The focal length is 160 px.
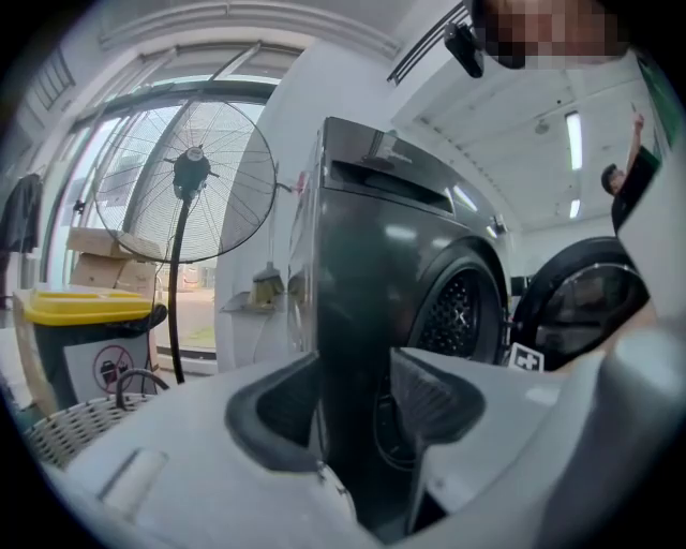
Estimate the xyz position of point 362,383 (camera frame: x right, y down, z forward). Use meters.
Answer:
(0.013, 0.122, 0.154)

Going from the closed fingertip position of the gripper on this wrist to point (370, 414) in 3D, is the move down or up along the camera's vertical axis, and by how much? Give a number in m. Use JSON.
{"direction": "down", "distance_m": 0.117}

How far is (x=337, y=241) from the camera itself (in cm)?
15.4

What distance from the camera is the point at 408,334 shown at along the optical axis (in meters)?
0.181

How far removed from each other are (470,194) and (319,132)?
306mm

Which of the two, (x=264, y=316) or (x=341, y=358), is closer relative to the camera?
(x=341, y=358)

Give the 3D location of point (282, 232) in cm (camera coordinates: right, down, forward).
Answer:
(-37.8, -21.3, 84.0)

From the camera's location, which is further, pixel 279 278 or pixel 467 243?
pixel 279 278

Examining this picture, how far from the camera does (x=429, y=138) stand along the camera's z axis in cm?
162.5

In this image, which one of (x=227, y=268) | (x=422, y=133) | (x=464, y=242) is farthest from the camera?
(x=422, y=133)

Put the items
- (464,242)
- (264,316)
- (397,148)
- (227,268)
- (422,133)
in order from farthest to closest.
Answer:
1. (422,133)
2. (227,268)
3. (264,316)
4. (464,242)
5. (397,148)

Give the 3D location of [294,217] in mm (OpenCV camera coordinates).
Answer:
(-328, -310, 880)

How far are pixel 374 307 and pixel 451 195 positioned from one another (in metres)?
0.230

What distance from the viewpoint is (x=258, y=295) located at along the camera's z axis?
0.583m

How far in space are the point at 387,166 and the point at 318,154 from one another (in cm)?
8.8

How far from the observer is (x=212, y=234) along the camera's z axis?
2.129ft

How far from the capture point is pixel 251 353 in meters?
0.542

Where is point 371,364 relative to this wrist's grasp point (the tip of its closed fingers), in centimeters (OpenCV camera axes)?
(1.4, 4.8, 5.0)

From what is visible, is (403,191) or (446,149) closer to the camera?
(403,191)

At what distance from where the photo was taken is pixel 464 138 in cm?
160.7

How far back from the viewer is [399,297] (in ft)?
0.585

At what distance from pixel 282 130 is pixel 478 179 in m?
3.084

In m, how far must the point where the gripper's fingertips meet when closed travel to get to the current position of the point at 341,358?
0.055

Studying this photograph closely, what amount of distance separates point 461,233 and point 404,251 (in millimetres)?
133

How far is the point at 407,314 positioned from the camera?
182 mm

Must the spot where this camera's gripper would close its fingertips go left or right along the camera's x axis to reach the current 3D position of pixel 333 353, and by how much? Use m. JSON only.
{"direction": "left", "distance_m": 0.025}

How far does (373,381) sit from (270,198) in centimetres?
96.3
